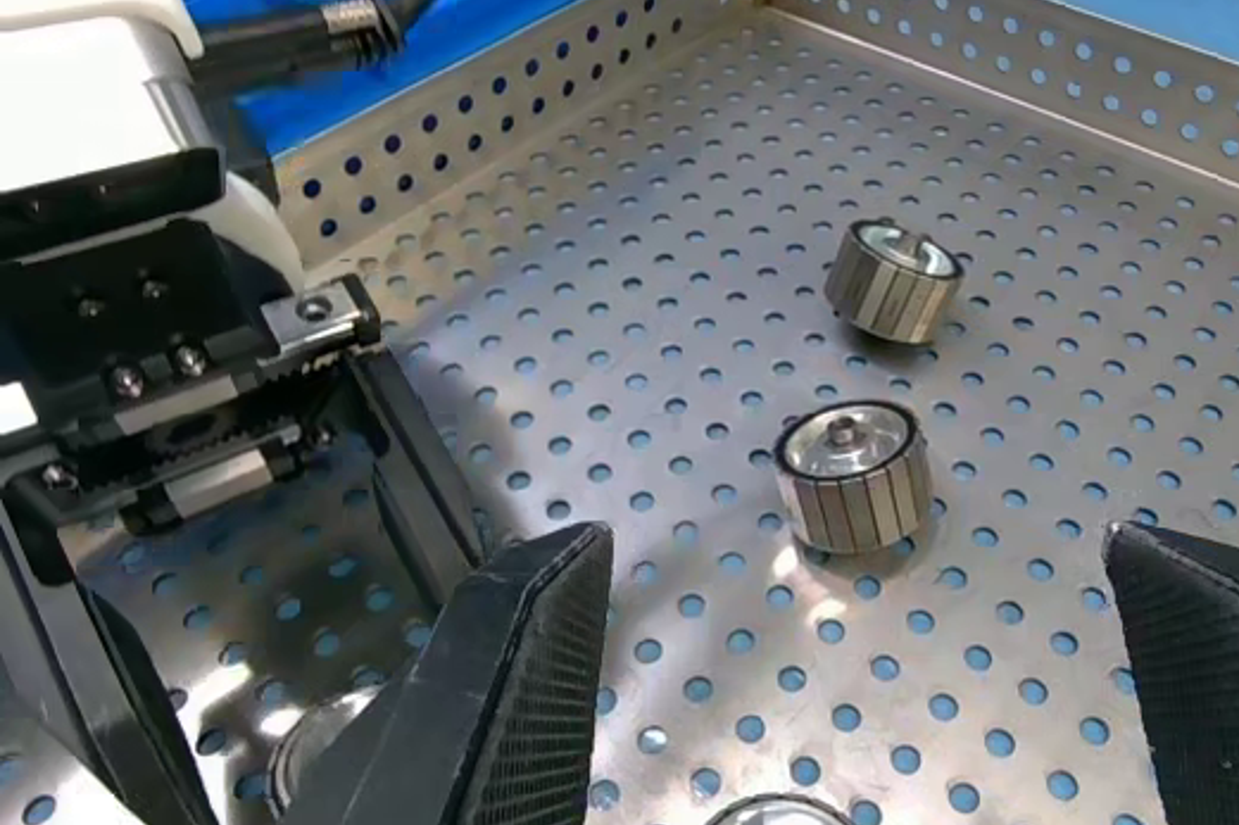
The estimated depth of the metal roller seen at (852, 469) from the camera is 221 millimetres.
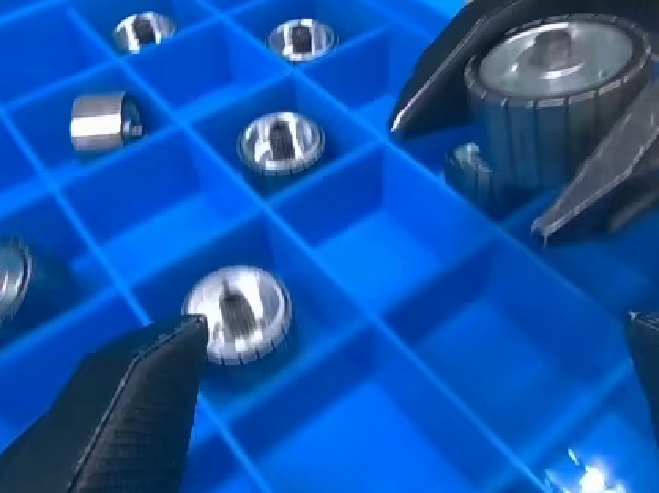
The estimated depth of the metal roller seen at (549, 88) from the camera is 126 millimetres.
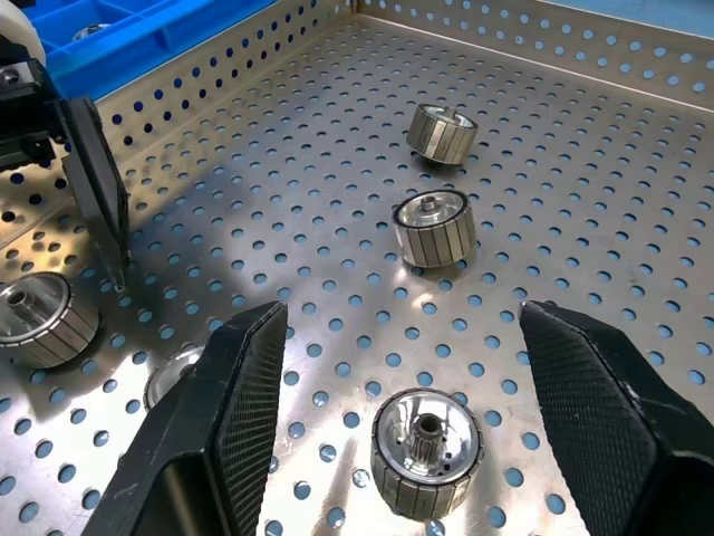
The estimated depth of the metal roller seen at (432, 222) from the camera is 201 millimetres.
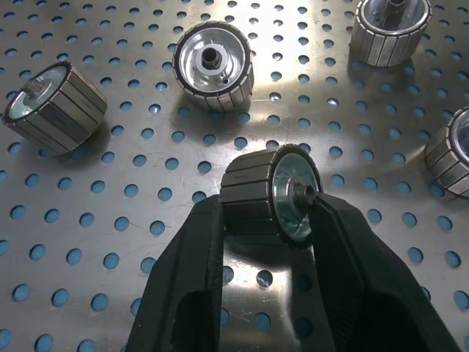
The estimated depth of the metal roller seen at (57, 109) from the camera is 109 millimetres.
